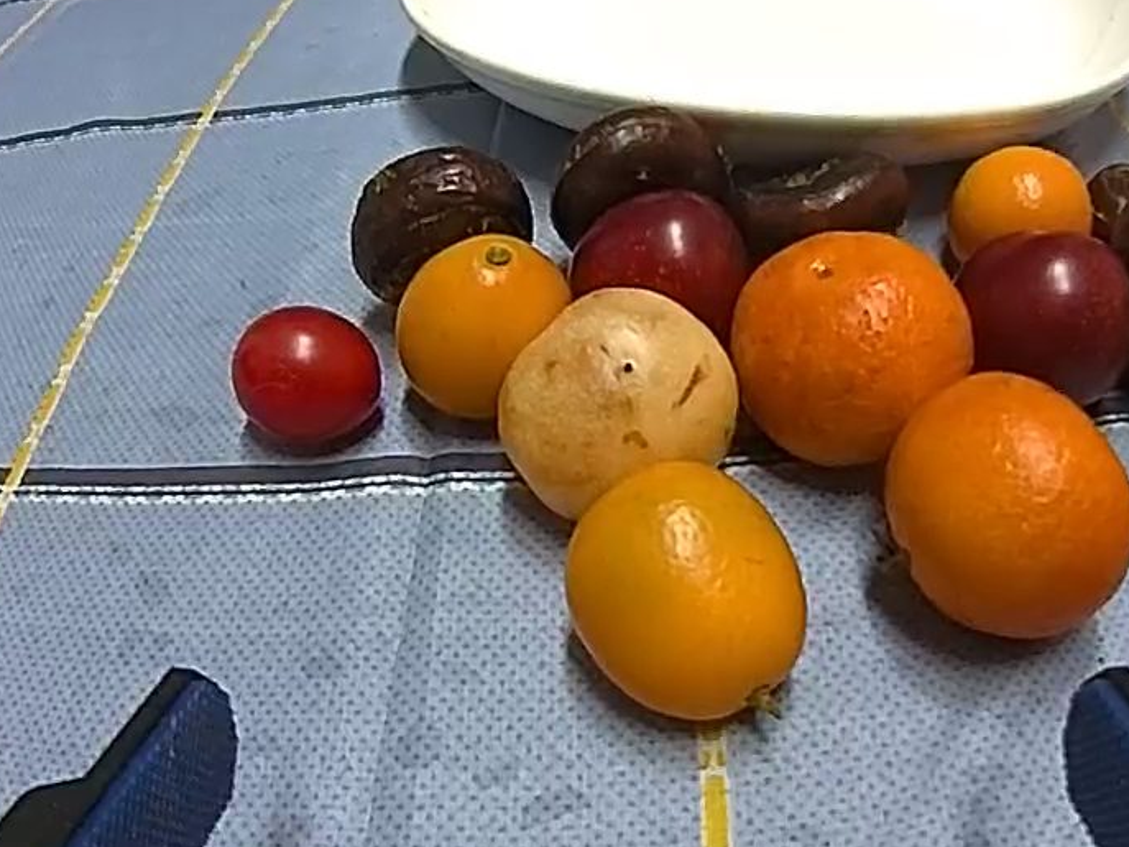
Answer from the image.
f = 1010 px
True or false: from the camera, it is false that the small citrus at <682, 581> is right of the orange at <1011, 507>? True.
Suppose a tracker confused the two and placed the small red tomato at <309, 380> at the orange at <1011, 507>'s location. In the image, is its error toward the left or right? Right.
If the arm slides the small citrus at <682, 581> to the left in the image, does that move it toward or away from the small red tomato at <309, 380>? Toward.
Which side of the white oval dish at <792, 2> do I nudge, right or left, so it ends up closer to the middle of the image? Right.
